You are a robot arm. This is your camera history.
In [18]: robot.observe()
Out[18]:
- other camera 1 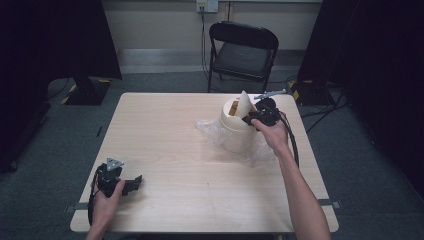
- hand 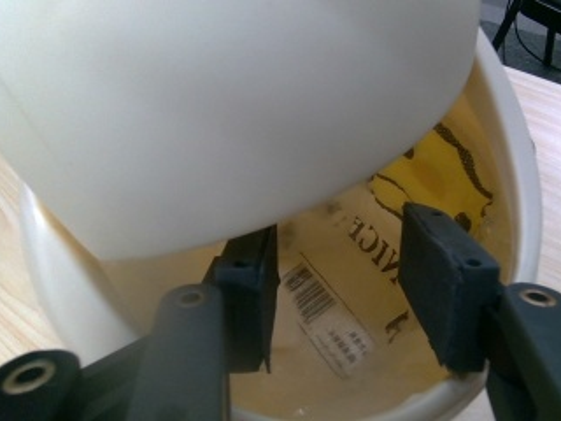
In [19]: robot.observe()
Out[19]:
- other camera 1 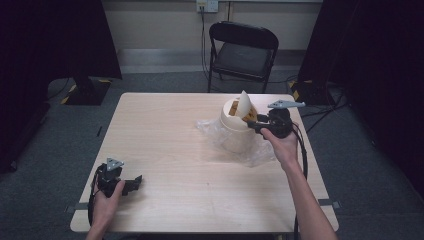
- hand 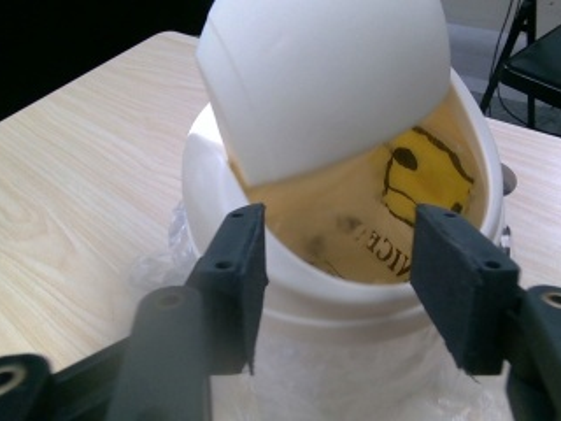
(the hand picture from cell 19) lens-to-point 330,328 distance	12.3 centimetres
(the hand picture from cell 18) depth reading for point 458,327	7.2 centimetres
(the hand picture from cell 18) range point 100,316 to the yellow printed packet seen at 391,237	18.7 centimetres
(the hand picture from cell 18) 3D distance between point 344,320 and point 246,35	18.4 centimetres
